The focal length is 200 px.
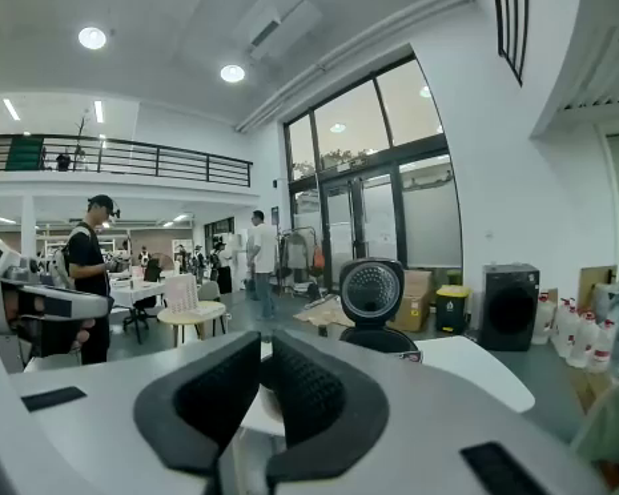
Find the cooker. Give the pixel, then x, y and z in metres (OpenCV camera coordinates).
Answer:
(370, 292), at (0.252, 0.182, 0.827)

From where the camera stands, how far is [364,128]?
354.8 centimetres

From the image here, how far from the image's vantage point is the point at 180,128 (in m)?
3.669

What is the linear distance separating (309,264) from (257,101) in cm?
453.3

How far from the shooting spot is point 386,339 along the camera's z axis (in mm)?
771

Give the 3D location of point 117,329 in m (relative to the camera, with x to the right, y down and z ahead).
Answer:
(-2.827, 1.353, 2.123)

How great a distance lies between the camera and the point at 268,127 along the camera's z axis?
4.766 meters

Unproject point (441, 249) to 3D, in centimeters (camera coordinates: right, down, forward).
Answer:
(206.1, 5.8, 298.2)

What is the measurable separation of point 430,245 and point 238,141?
5259 millimetres

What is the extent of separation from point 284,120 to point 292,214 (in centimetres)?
251.7

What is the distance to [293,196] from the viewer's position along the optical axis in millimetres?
4855

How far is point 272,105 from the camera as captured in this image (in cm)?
410.0

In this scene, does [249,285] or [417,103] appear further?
[249,285]

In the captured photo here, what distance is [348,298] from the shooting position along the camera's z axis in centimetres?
83.3

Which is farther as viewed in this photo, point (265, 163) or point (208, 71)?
point (265, 163)

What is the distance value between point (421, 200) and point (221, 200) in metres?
4.182

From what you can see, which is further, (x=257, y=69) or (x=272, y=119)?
(x=272, y=119)

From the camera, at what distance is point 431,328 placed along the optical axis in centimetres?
254.9
